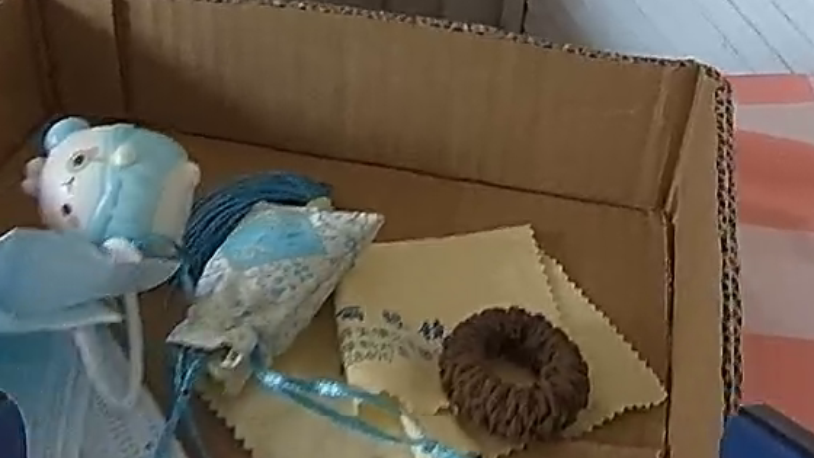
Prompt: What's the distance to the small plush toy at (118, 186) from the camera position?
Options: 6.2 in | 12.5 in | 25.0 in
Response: 12.5 in

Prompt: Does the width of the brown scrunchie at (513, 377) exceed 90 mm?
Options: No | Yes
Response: No

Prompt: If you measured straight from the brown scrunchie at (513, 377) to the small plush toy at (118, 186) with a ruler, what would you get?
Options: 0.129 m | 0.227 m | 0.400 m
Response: 0.129 m

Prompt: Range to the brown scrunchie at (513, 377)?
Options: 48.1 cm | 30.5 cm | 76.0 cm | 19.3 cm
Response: 30.5 cm

